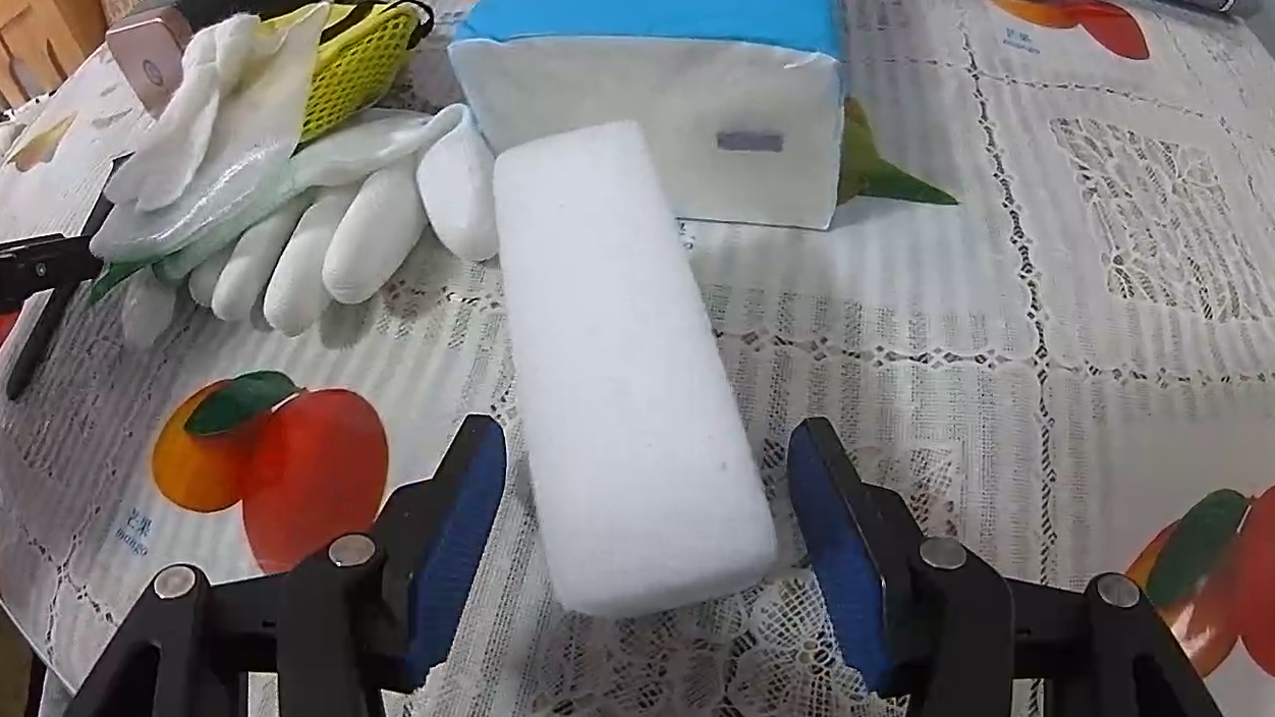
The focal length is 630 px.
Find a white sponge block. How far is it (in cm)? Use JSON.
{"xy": [653, 512], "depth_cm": 8.8}
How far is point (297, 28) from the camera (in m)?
0.192
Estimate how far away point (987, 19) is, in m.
0.217
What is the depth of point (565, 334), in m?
0.106
